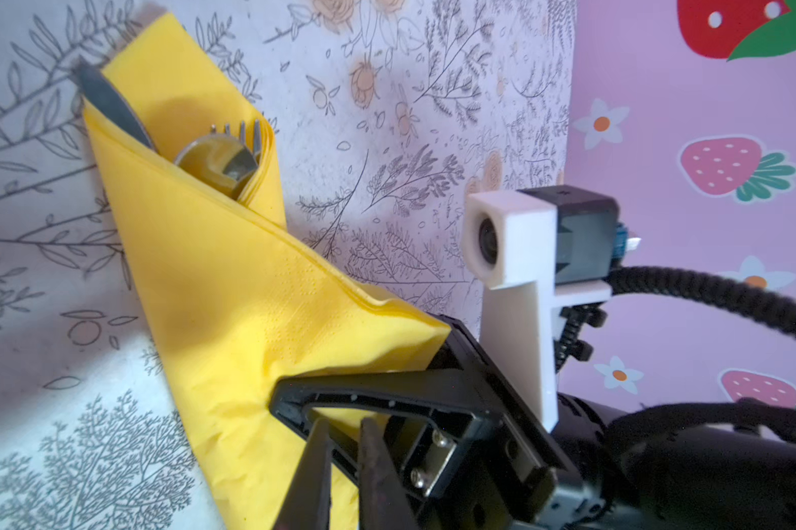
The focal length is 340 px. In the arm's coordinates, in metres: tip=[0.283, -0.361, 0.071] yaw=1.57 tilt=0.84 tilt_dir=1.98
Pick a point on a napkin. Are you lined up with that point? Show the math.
Napkin: pixel (255, 313)
Spot straight below the gripper: (250, 372)
Offset right in the picture ≈ 0.000 m
Offset up in the picture ≈ 0.022 m
Picture right, in the arm's axes = (cos(yaw), sin(yaw)) = (cos(1.57), sin(1.57)) = (0.001, 1.000)
Picture up, in the arm's axes = (-sin(yaw), cos(yaw)) = (-1.000, 0.001)
Move = offset right · picture right + offset up · picture up = 0.000 · (0.001, 1.000) + 0.022 · (-1.000, 0.001) = (-0.022, 0.000) m
Goal = tip + move = (0.283, -0.361) + (-0.022, 0.000) = (0.261, -0.361) m
Distance to move = √((-0.022)² + 0.000²) = 0.022 m
Lined up (within 0.02 m)? 0.022 ≥ 0.02, so no
